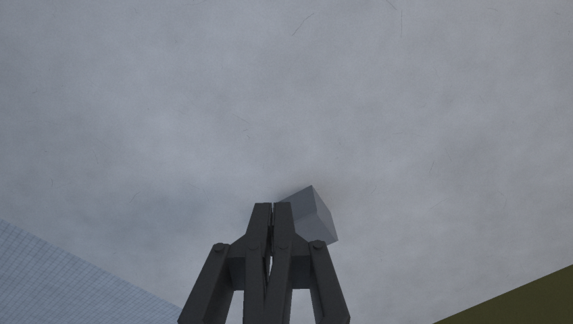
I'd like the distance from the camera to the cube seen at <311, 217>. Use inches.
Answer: Roughly 6.4 in.
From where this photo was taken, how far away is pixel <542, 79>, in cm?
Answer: Roughly 15.4 cm.
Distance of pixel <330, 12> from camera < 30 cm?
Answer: Yes.
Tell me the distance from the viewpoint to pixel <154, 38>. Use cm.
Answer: Roughly 13.8 cm.
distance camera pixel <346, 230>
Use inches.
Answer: Roughly 8.4 in.
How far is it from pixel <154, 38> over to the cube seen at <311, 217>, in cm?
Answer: Roughly 14.7 cm.
